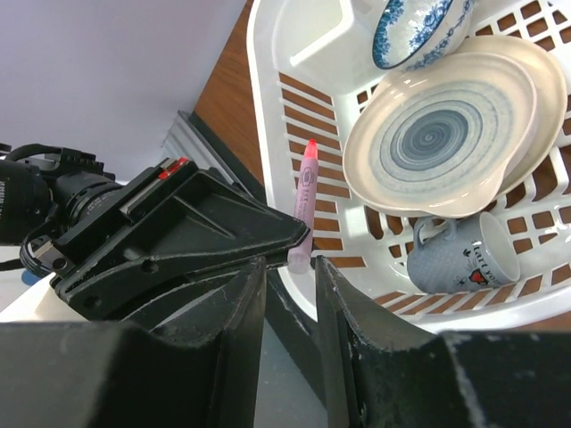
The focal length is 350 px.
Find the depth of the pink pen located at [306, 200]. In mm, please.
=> Somewhere near 190 millimetres.
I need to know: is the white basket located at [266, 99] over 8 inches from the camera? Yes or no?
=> Yes.
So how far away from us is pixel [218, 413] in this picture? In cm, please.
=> 6.3 centimetres, roughly.
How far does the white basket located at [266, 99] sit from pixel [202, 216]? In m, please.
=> Straight line: 0.229 metres.
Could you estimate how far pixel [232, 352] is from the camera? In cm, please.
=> Its depth is about 6.2 centimetres.
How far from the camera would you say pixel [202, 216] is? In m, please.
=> Around 0.190 metres.
